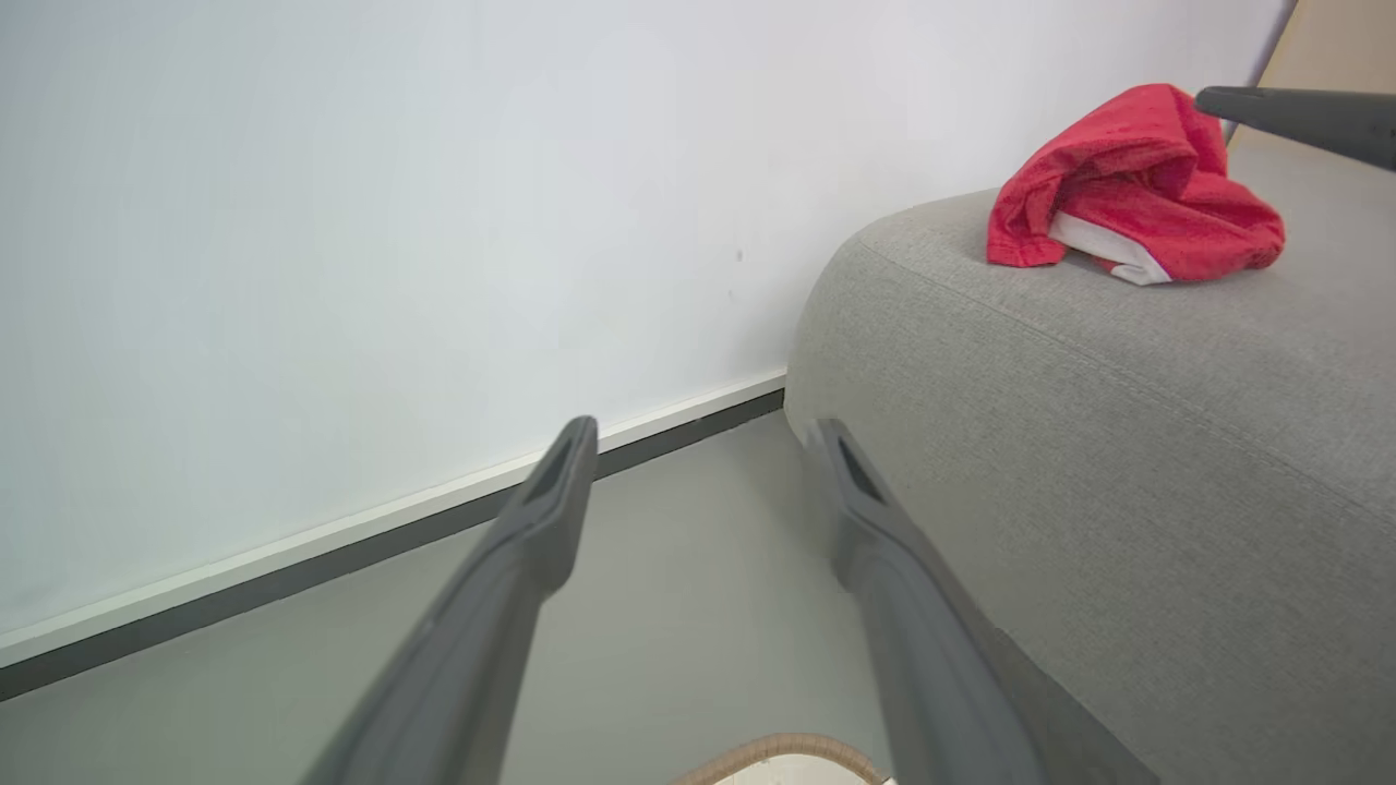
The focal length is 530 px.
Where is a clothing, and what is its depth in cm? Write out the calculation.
Location: (1134, 186)
Edges: (1135, 87), (1135, 282)
Apparent size = 282 - 87 = 195 px
Real size ~ 13.5 cm
Distance = focal length * real size / apparent size = 530 * 13.5 / 195 = 36.7 cm
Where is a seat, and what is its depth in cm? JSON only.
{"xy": [1092, 413], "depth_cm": 33.1}
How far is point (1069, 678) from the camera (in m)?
0.376
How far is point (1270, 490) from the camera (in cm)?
27.0
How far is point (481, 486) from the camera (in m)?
0.569
